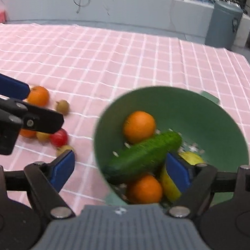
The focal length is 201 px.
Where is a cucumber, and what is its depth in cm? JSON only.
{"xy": [145, 156], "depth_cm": 21.8}
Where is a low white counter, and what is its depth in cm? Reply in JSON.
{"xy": [97, 3], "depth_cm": 162.2}
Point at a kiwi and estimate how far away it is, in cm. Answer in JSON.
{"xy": [62, 106], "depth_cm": 33.6}
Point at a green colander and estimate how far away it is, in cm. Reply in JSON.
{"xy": [209, 113], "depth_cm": 27.7}
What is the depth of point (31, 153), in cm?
28.7
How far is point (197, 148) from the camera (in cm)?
30.1
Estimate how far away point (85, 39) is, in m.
0.571
